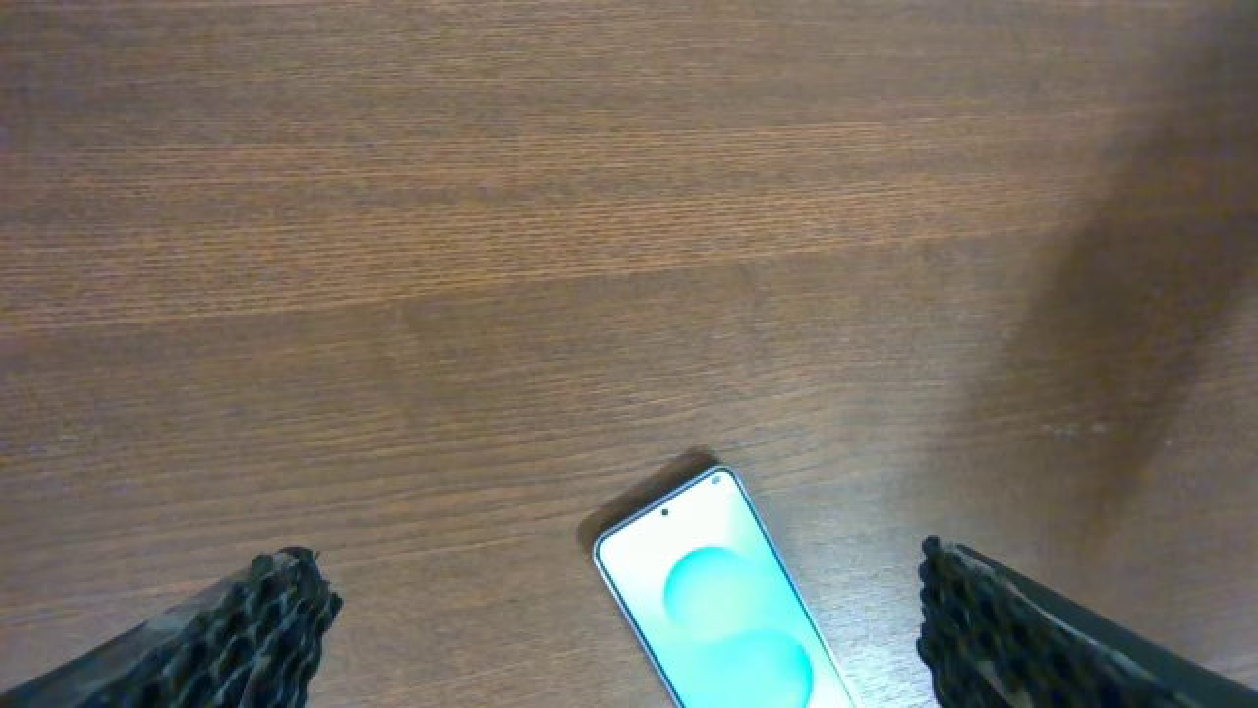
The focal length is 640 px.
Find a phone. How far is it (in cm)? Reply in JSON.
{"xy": [688, 561], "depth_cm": 27.1}
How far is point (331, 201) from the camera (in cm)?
24.9
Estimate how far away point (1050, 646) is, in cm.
7.1
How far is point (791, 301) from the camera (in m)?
0.290
